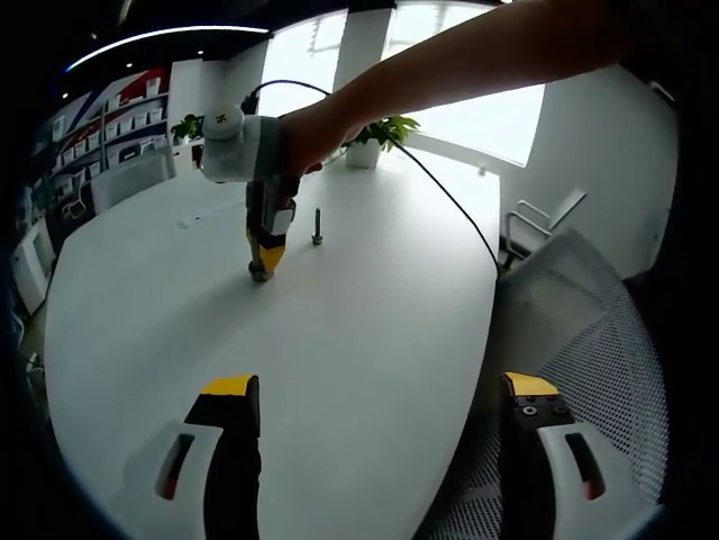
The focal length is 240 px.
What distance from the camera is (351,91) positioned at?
0.168 metres

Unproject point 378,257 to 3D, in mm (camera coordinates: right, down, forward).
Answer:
(7, -27, 381)

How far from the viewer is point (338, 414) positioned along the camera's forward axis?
0.179 m

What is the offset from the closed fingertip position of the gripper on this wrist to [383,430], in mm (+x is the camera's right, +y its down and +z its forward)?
(5, 75, 56)

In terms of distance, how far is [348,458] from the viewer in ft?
0.484

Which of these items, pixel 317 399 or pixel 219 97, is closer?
pixel 317 399

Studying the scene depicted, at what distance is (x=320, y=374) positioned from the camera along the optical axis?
20.8cm

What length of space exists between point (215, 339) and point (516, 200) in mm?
2625

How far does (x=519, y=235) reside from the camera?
4.549ft

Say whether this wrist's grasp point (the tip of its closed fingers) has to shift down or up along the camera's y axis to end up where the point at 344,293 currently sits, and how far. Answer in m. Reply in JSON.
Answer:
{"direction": "up", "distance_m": 0.034}

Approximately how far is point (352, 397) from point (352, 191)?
1.828 feet

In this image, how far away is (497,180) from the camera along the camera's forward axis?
1.394m

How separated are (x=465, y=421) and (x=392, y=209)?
0.481 metres

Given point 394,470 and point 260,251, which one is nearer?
point 394,470

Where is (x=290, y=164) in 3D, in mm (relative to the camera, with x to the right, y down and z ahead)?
(-82, -108, 206)

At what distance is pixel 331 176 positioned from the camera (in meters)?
0.747

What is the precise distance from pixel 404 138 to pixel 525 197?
182.7 centimetres

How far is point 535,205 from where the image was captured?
196.5cm

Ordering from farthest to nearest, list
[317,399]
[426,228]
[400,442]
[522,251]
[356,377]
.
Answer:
1. [522,251]
2. [426,228]
3. [356,377]
4. [317,399]
5. [400,442]

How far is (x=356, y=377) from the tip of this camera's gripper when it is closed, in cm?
10.6

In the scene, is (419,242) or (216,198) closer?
(419,242)

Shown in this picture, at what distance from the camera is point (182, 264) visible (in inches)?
11.47

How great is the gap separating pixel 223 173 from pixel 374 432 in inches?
10.36

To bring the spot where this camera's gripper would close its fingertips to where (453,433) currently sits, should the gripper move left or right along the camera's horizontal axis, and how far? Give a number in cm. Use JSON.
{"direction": "right", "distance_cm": 6.8}

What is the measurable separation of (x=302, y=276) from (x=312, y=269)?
21 mm

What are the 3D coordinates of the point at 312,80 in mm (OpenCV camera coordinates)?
(-918, -2905, 2596)

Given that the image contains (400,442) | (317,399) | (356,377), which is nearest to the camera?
(400,442)
